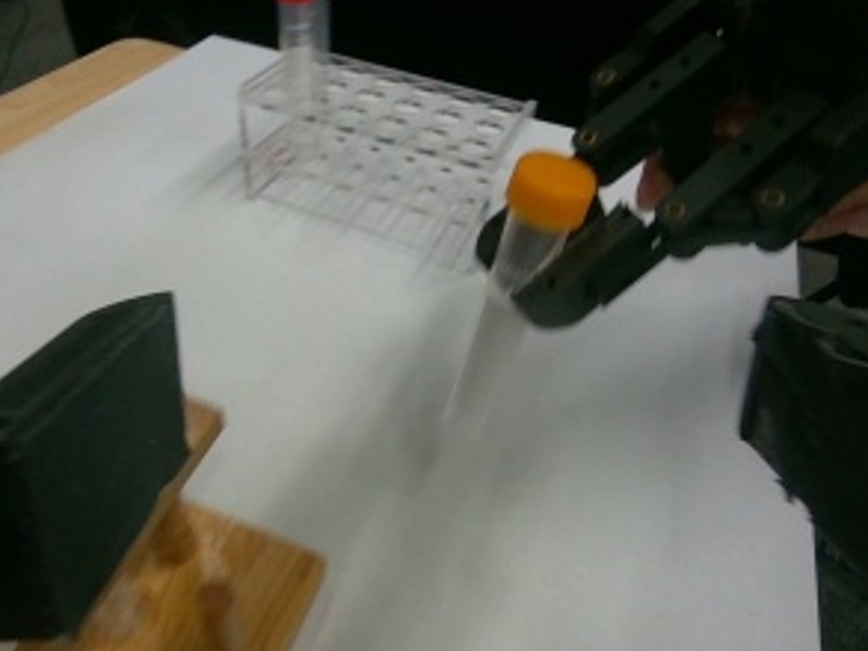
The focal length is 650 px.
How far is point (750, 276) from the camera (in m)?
0.389
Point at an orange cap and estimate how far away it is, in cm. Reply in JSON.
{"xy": [552, 184], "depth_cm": 15.7}
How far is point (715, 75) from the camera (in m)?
0.188
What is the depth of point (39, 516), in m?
0.063
